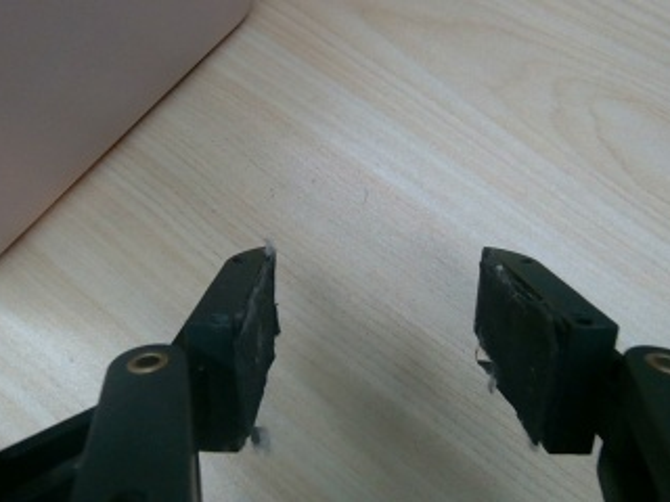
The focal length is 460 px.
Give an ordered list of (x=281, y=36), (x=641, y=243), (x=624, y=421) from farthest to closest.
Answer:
1. (x=281, y=36)
2. (x=641, y=243)
3. (x=624, y=421)

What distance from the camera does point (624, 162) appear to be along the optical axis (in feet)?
0.478

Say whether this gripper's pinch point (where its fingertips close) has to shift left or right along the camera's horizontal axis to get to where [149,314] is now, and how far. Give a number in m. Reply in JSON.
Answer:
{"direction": "left", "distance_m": 0.061}

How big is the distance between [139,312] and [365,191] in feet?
0.245

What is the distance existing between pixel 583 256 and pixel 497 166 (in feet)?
0.123

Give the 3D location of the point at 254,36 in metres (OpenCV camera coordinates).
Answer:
(-0.028, -0.076, 0.160)

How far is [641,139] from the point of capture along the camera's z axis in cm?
14.9

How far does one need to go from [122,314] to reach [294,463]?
62mm

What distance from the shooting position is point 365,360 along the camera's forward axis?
124mm

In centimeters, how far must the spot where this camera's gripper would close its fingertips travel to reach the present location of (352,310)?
1.9

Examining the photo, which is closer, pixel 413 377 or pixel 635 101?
pixel 413 377

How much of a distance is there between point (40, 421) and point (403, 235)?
11.0cm

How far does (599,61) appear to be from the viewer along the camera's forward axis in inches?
6.26

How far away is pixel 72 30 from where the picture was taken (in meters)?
0.109

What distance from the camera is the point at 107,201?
0.138m

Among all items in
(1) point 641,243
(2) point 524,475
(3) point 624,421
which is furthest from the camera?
(1) point 641,243

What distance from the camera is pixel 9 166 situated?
11.5 cm

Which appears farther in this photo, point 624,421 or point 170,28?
point 170,28

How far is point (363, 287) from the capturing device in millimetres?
130

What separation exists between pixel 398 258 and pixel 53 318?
0.099 metres

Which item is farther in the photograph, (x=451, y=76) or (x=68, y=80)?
(x=451, y=76)

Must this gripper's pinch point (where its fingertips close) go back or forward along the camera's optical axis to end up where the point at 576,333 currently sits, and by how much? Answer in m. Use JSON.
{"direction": "back", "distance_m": 0.045}

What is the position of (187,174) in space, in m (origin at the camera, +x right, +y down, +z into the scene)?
(-0.046, -0.024, 0.141)

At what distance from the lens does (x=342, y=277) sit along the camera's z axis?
13.1cm

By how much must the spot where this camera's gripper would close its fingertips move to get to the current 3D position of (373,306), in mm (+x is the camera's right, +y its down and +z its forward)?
(2, 9, 16)

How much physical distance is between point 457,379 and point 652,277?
67 mm

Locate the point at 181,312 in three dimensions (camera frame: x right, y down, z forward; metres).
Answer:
(-0.043, 0.017, 0.127)
